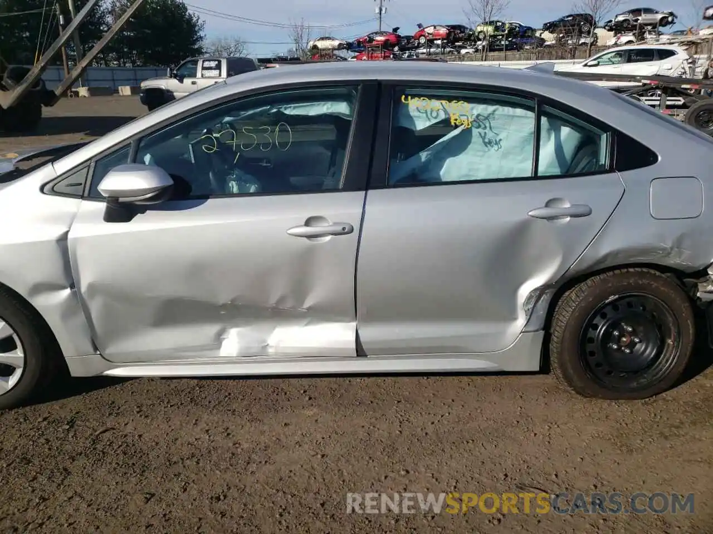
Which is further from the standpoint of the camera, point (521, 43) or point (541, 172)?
point (521, 43)

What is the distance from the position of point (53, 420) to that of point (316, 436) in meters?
1.34

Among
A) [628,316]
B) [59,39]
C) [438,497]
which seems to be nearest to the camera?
[438,497]

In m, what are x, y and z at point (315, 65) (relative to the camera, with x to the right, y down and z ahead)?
(-0.22, -1.09, 3.20)

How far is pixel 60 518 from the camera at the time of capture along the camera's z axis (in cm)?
234

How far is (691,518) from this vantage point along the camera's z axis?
2.31m

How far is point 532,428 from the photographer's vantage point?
2896mm

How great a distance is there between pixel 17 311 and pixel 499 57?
111ft

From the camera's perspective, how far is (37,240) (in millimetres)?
2711

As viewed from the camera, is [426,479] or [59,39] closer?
[426,479]

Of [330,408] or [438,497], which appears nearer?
[438,497]

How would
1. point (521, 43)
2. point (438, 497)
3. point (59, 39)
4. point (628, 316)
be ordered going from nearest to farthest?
1. point (438, 497)
2. point (628, 316)
3. point (59, 39)
4. point (521, 43)

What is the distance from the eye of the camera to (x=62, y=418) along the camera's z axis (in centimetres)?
299

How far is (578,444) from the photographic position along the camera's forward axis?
277 centimetres

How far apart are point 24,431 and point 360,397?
65.6 inches

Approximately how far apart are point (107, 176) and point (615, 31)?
3969cm

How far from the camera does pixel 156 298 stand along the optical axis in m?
2.80

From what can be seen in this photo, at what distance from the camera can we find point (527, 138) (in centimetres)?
290

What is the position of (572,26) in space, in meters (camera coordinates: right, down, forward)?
(12.57, -13.96, 34.22)

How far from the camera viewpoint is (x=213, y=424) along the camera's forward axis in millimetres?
2938

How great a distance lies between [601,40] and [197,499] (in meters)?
39.8

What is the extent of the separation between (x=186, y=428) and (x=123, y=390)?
0.58 meters

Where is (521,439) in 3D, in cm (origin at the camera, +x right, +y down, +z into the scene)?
(79, 83, 282)
